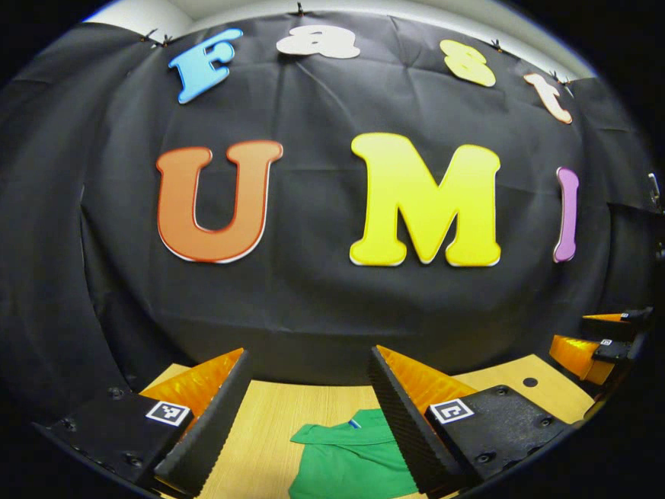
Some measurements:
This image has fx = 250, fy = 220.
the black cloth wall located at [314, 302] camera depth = 44.9 cm
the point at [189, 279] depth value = 43.9 cm
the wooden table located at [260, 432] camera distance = 30.9 cm
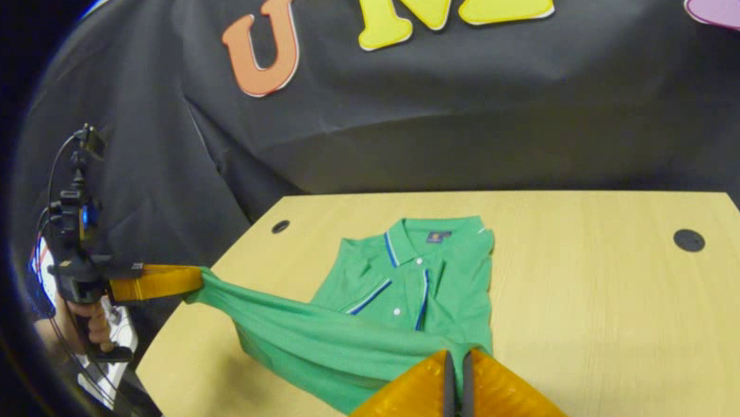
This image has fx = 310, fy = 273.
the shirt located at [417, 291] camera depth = 37.4 cm
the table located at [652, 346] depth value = 16.6 cm
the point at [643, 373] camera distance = 15.1 cm
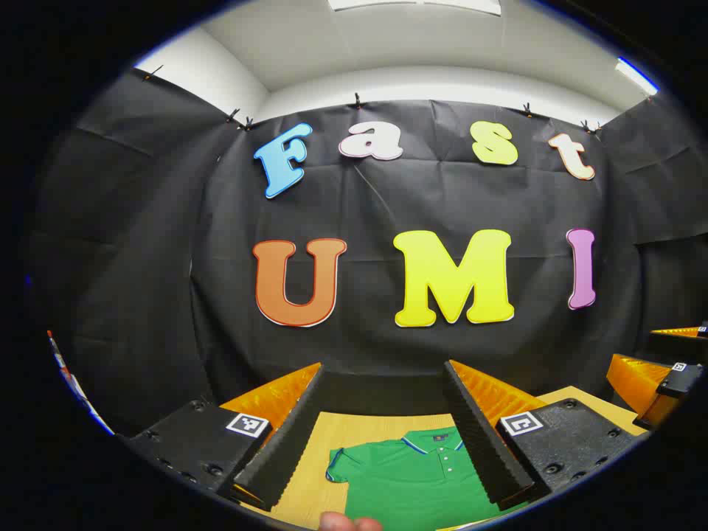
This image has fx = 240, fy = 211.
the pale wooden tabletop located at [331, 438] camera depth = 46.2 cm
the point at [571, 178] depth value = 51.8 cm
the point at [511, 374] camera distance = 51.1 cm
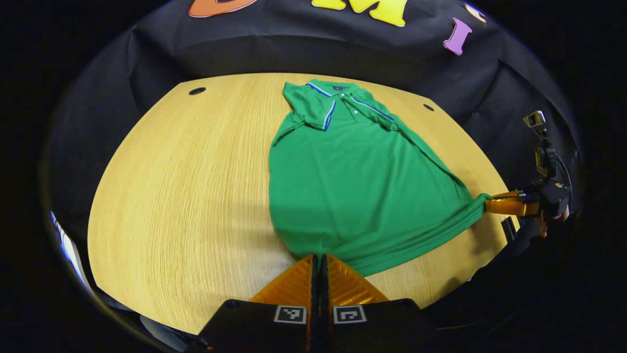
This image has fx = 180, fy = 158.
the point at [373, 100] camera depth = 43.6 cm
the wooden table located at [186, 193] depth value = 19.7 cm
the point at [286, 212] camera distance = 20.2 cm
